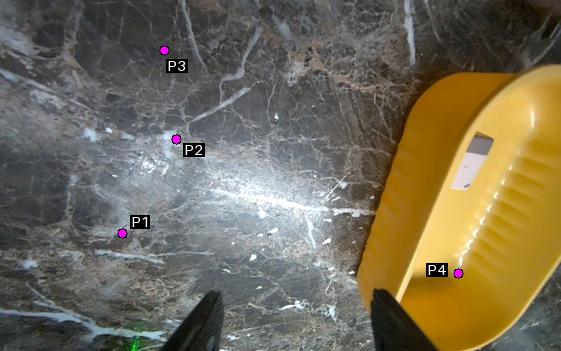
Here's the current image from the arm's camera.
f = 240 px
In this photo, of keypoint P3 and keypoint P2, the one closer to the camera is keypoint P3.
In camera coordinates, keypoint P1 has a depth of 188 millimeters.
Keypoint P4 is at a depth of 275 millimeters.
